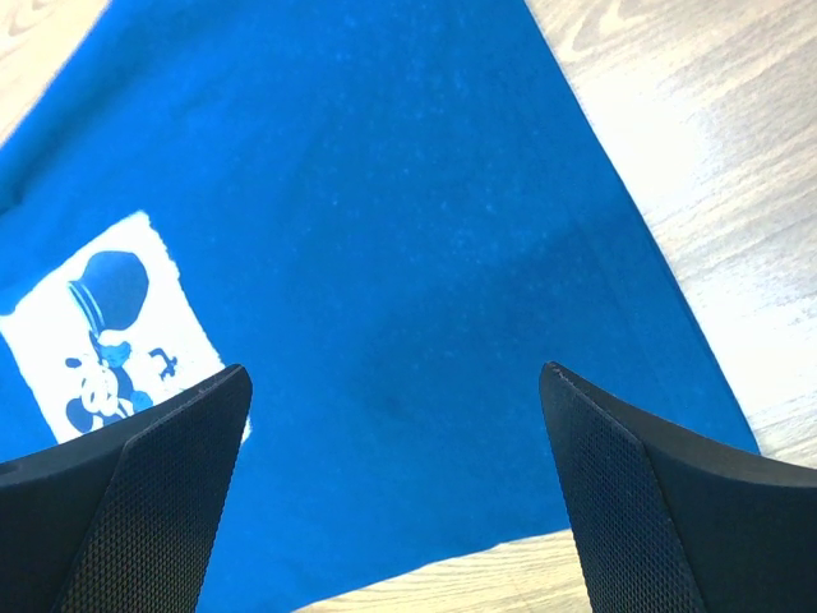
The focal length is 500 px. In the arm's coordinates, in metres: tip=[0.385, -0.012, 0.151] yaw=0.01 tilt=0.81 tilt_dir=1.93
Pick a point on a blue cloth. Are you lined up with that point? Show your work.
Blue cloth: at (378, 188)
Where the gripper would land, going straight down: (482, 315)
Offset right in the picture ≈ -0.058 m
Offset up in the picture ≈ 0.071 m
Picture right, in the arm's axes = (cos(yaw), sin(yaw)) = (cos(0.01), sin(0.01)) = (1.000, 0.010)
Picture up, in the arm's axes = (-sin(yaw), cos(yaw)) = (-0.010, 1.000)
Move = offset right * picture right + offset up * picture up = -0.058 * (1.000, 0.010) + 0.071 * (-0.010, 1.000) = (-0.059, 0.070) m
Target = tip + move = (0.385, -0.012) + (-0.059, 0.070) = (0.326, 0.058) m
Length of the move = sqrt((-0.059)^2 + 0.070^2) = 0.092 m
Lined up (within 0.02 m)? 0.092 >= 0.02, so no
